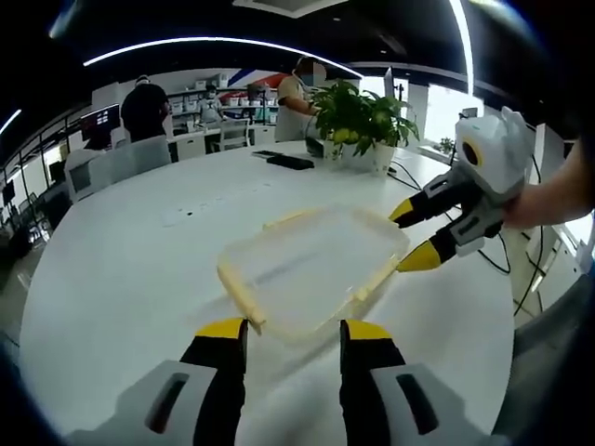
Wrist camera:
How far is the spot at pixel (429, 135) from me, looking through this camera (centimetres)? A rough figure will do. 399 centimetres
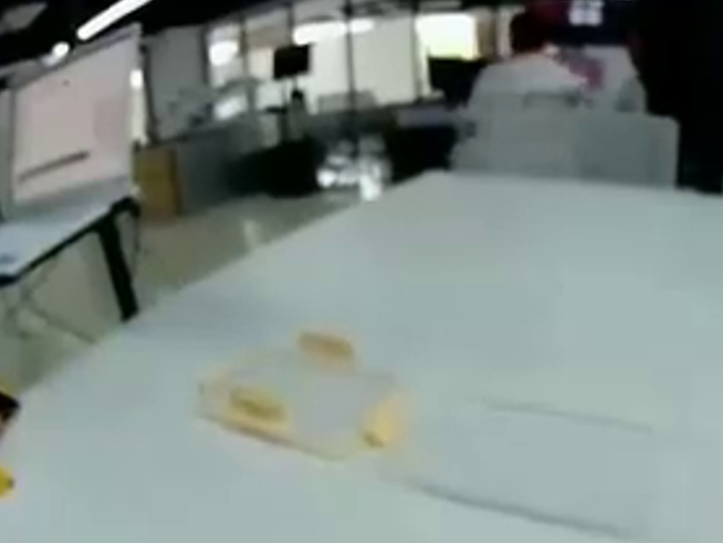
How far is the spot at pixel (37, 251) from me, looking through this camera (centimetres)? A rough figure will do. 61 centimetres
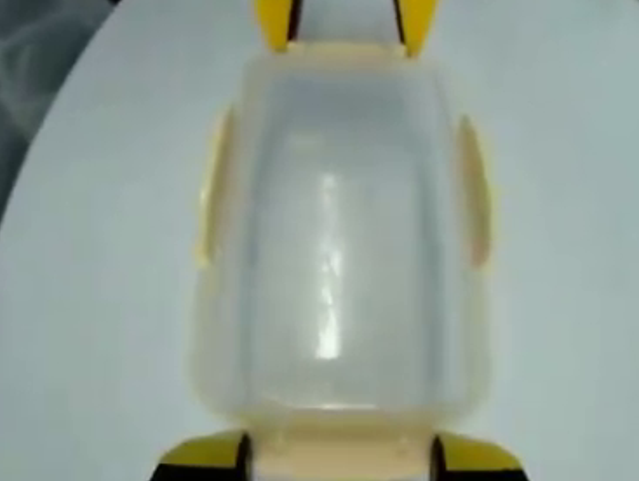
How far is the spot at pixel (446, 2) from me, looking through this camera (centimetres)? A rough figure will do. 31 centimetres
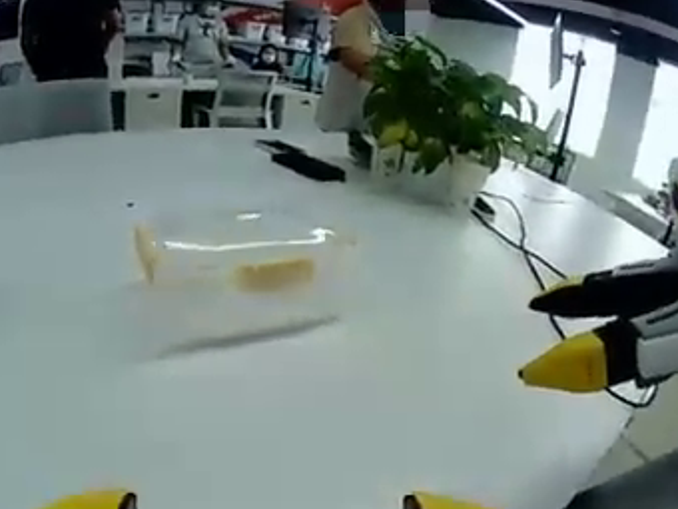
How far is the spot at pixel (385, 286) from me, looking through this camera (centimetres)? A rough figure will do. 47 centimetres
